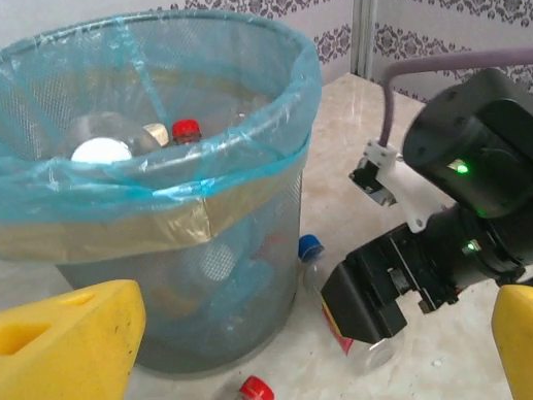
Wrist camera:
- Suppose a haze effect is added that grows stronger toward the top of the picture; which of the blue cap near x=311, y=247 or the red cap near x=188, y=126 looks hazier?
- the red cap
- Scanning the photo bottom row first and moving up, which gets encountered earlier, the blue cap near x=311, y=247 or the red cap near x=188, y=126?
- the blue cap
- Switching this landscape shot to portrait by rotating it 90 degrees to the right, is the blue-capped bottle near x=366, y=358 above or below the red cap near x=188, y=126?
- below
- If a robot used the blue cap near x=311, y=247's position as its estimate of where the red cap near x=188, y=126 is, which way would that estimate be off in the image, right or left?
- right
